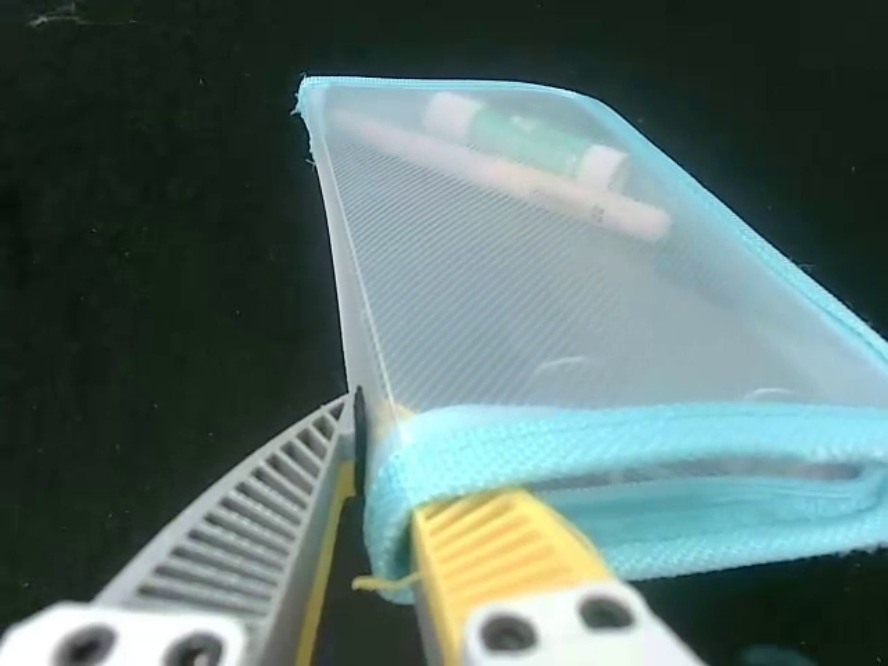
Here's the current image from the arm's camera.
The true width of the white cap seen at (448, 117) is 18 mm.
